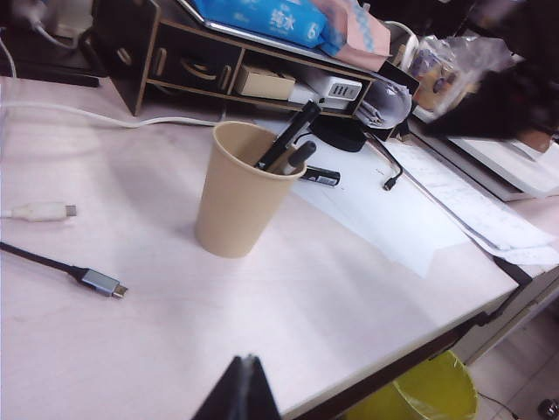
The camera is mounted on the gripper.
Looking at the image, is the cup situated on the gripper's left or right?
left

How far to the left or right of where the gripper is pointing is the black marker at (309,113)? Give it in centimetres.
right: 2.4 centimeters

Tell me the along-axis distance from the gripper's tips to the cup. Give it in centimetres.
~19.0 centimeters

What is the remaining forward travel for the fingers to reach the black marker at (309,113)? Give it in centimetres.
~23.3 centimeters

